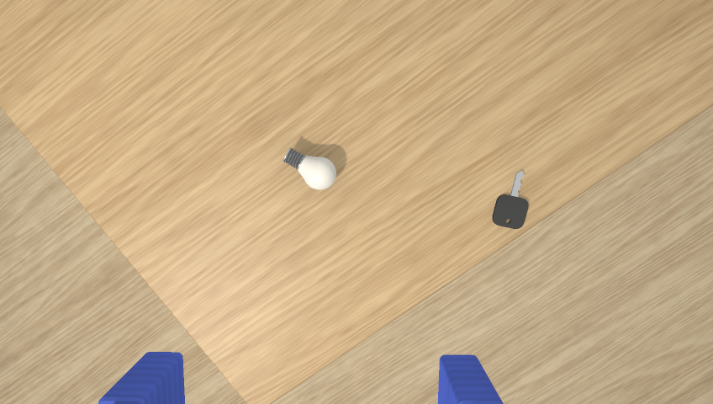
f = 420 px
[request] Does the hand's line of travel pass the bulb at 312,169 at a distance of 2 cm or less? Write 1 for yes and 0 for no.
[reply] 0
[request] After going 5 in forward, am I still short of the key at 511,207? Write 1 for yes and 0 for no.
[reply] 1
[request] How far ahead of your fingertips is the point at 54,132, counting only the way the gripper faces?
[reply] About 10.3 in along the axis.
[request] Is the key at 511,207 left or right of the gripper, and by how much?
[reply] My estimate is 5.6 in to the right.
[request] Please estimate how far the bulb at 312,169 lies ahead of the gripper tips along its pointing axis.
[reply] Around 9.4 in forward.
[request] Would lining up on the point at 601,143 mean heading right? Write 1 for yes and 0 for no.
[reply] 1
